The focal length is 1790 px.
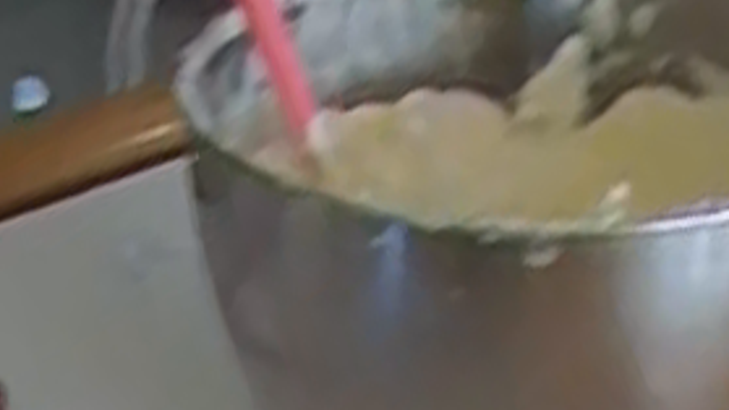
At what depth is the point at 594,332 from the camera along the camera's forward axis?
0.579 m

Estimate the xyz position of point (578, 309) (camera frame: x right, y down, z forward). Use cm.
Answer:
(6.8, 3.3, 57.6)

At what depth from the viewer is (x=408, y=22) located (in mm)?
744

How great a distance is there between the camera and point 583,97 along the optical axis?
0.747 meters

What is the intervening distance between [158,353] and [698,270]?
1.160 ft

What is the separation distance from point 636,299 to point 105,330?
401 millimetres

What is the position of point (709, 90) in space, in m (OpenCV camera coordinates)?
(0.137, -0.046, 0.728)

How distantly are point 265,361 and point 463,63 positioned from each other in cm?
16.3

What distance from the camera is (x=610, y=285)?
0.567m

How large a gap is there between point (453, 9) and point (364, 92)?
51mm

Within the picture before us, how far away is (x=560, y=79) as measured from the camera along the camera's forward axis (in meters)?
0.735

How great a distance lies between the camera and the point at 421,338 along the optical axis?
2.014ft

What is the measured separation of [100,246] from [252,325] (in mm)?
331

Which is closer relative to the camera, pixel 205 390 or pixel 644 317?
pixel 644 317

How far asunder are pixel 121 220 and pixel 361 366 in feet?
1.319

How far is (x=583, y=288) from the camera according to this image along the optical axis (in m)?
0.570

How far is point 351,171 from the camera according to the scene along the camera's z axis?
2.164 feet

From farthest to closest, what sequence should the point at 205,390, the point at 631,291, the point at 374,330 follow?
the point at 205,390
the point at 374,330
the point at 631,291

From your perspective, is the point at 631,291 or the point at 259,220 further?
the point at 259,220

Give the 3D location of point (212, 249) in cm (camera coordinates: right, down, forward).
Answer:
(-5.7, 1.7, 66.8)

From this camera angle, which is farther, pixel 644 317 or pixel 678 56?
pixel 678 56

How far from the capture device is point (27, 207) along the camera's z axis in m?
1.086

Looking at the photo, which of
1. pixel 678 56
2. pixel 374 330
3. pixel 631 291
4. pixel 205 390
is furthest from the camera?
pixel 205 390
